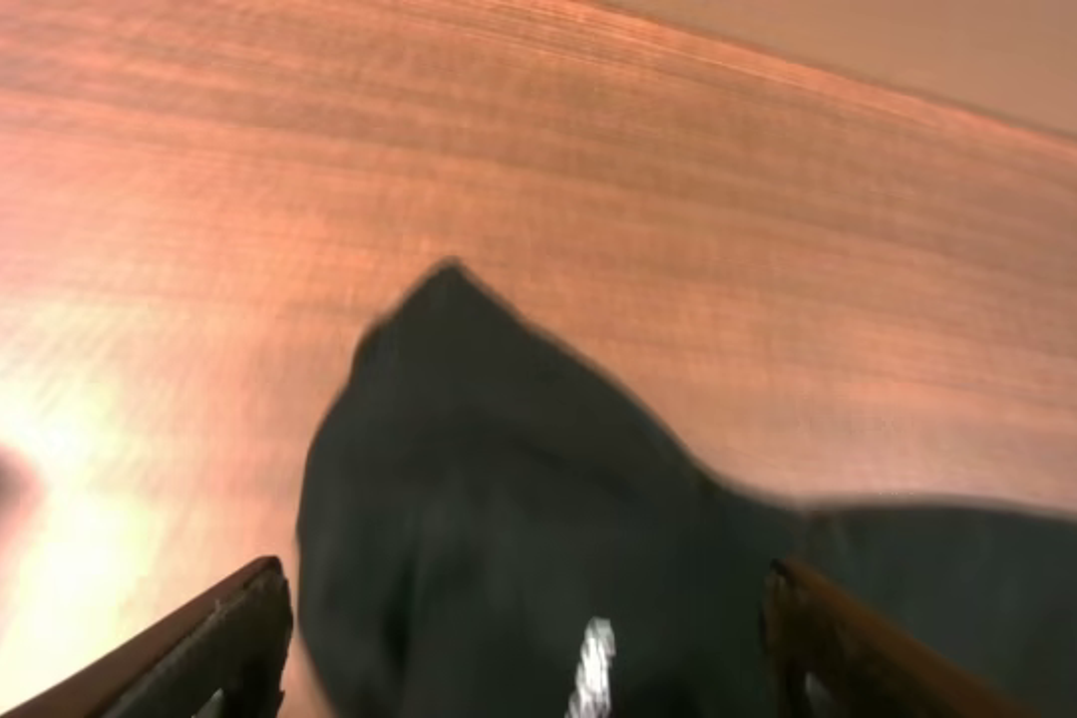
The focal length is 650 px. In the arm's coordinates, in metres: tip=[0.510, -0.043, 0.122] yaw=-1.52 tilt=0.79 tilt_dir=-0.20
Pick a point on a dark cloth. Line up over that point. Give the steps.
Dark cloth: pixel (515, 515)
Going straight down, the gripper lands at: (433, 576)
Offset right in the image ≈ 0.027 m
Offset up in the image ≈ 0.021 m
Image right, in the arm's axes = (cos(yaw), sin(yaw)) = (cos(-1.52), sin(-1.52)) = (0.051, -0.999)
Image up, in the arm's axes = (-sin(yaw), cos(yaw)) = (0.999, 0.051)
Move = offset right · image right + offset up · image up = 0.027 · (0.051, -0.999) + 0.021 · (0.999, 0.051) = (0.022, -0.026) m
Target = tip + move = (0.510, -0.043) + (0.022, -0.026) = (0.532, -0.069) m
Distance to move = √(0.022² + (-0.026)²) = 0.034 m
Lined up before moving (within 0.02 m)? 0.034 ≥ 0.02, so no
